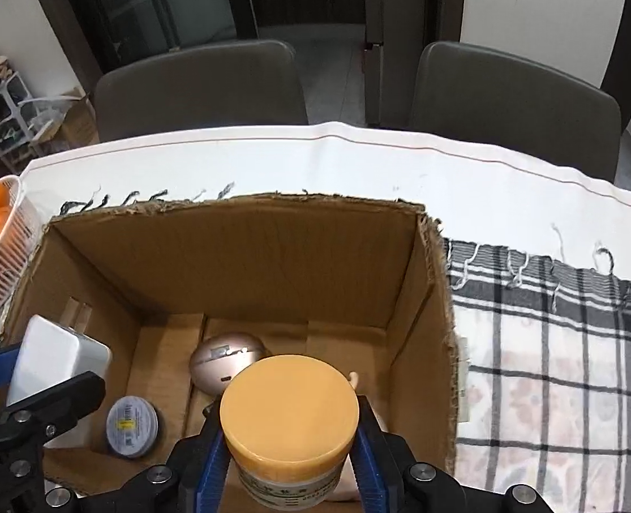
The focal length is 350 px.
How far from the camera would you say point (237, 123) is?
488 millimetres

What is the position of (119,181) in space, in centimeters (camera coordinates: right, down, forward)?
(-27.7, -11.9, 44.0)

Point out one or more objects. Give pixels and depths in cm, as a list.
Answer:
- yellow-lidded jar (290, 426): 8.7 cm
- metallic mouse (227, 361): 24.1 cm
- white charger (54, 361): 11.5 cm
- open cardboard box (238, 245): 19.8 cm
- round tin (132, 426): 21.4 cm

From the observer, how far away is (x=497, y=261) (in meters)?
0.317

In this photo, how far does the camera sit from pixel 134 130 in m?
0.511

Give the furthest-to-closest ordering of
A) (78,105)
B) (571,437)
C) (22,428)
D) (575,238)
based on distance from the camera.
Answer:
(78,105) → (575,238) → (571,437) → (22,428)

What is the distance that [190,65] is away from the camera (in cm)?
44.7

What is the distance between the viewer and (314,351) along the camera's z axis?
261 mm

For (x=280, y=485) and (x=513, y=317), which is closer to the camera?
(x=280, y=485)

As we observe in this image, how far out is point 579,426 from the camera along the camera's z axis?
216mm

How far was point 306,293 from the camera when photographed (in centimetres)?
23.8

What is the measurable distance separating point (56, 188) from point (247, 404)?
0.578 metres

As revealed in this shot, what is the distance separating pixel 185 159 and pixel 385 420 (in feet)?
1.328

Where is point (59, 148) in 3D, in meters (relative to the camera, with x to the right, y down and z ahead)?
(-1.175, -0.577, 1.269)

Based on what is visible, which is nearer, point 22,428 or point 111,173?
point 22,428

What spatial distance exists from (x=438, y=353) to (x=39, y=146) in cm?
184.3

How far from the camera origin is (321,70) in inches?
82.21

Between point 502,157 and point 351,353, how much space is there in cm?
34.4
